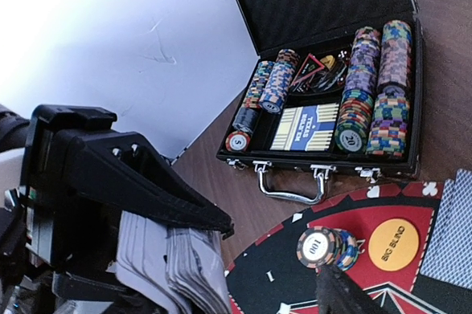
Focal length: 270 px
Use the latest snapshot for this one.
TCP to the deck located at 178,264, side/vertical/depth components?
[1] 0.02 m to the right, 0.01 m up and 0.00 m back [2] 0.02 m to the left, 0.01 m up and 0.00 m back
2
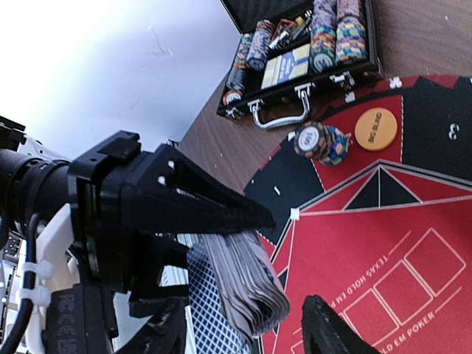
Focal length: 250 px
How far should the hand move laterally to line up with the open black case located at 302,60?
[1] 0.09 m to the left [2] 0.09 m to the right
2
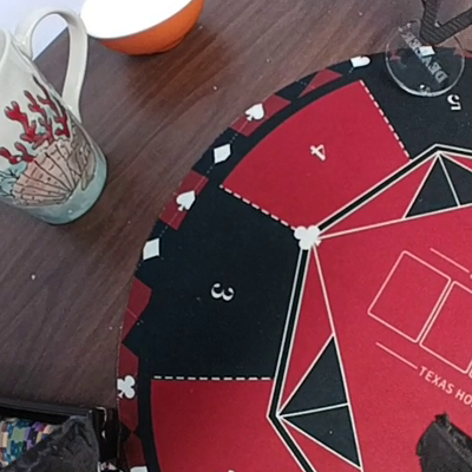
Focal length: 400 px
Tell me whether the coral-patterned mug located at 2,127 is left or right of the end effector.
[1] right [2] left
2
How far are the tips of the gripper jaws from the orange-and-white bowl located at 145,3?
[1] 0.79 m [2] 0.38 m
2
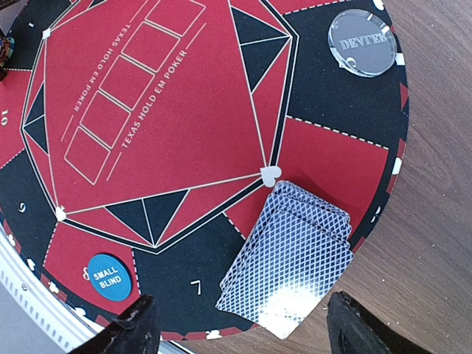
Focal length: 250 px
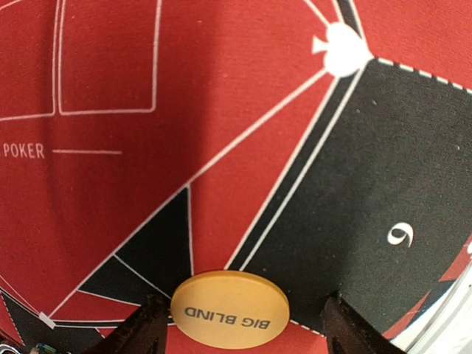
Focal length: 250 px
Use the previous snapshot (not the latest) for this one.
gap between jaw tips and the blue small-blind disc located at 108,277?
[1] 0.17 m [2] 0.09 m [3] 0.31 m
1
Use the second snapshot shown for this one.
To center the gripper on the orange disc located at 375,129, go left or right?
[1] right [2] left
1
